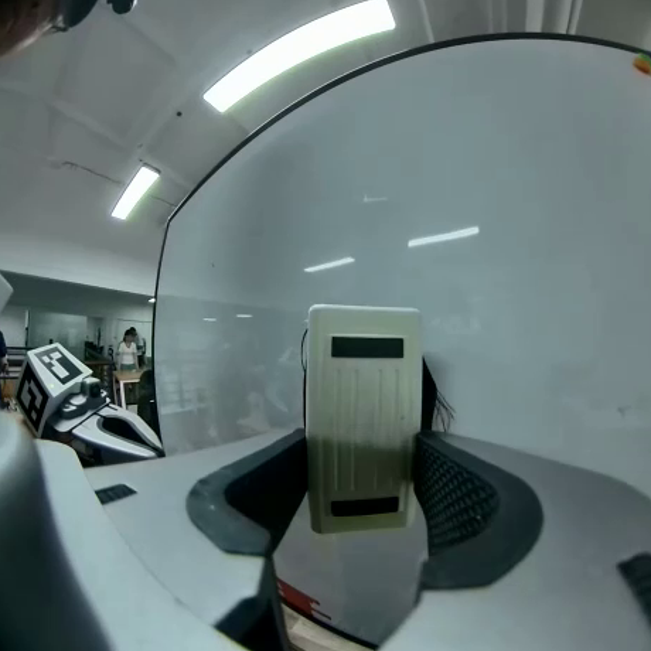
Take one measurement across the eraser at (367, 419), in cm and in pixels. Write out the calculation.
Physical span ≈ 5.3 cm
Endpoints: (304, 419), (421, 419)
Span in the image = 421 − 304 = 117 px
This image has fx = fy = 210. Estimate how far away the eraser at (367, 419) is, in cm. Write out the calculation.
Distance from the camera = focal length × physical span ÷ span in the image = 210 × 5.3 ÷ 117 = 9.5 cm
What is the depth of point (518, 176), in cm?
12.6
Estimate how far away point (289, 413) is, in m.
0.214
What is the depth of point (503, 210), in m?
0.133
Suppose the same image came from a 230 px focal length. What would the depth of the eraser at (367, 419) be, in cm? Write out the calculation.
Distance from the camera = focal length × physical span ÷ span in the image = 230 × 5.3 ÷ 117 = 10.4 cm
